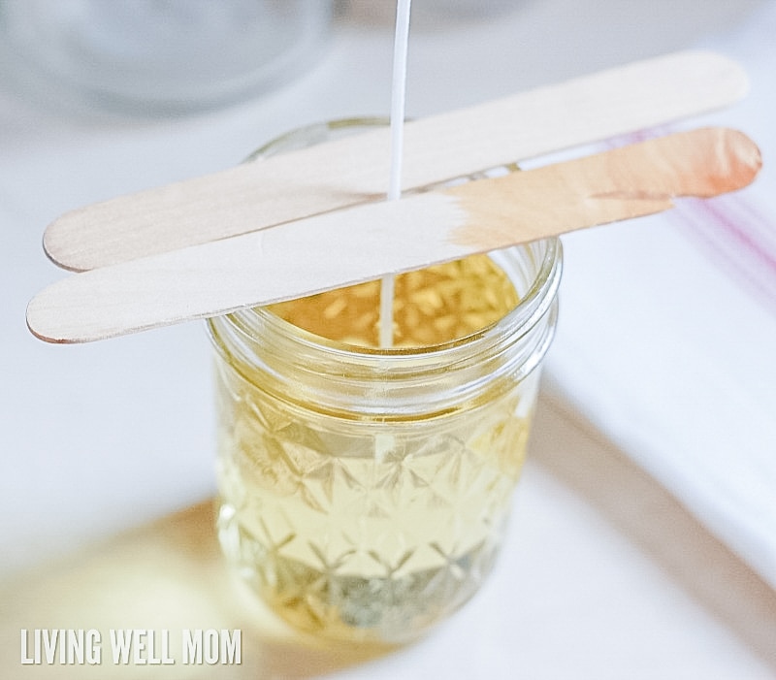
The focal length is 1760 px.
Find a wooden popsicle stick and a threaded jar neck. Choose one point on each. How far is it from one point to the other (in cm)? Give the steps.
Wooden popsicle stick: at (394, 239), depth ≈ 34.2 cm
Threaded jar neck: at (401, 367), depth ≈ 34.6 cm
Offset in the image plane ≈ 2.5 cm
Depth offset = 34.6 - 34.2 = 0.4 cm
Total distance = √(offset in the image plane² + depth offset²) = √(2.5² + 0.4²) = 2.5 cm
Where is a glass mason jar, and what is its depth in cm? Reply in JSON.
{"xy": [374, 454], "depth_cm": 37.3}
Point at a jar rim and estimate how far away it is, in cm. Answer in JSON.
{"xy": [487, 333], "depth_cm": 35.1}
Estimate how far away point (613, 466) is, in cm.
43.9
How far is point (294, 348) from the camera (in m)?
0.35
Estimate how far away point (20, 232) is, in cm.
49.4
